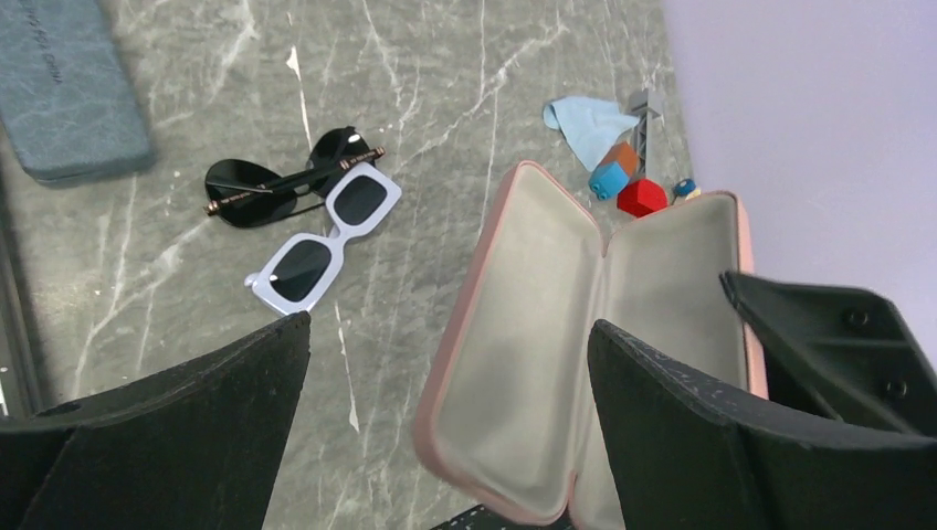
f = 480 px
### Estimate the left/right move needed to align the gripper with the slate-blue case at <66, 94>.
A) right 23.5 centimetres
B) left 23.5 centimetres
B

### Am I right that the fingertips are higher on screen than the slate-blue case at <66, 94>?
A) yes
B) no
B

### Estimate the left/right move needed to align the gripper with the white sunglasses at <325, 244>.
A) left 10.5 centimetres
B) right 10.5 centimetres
A

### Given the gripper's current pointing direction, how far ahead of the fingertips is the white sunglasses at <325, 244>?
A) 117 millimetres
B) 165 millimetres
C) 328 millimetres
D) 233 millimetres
B

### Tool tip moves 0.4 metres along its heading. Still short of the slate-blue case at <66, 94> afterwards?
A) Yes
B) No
B

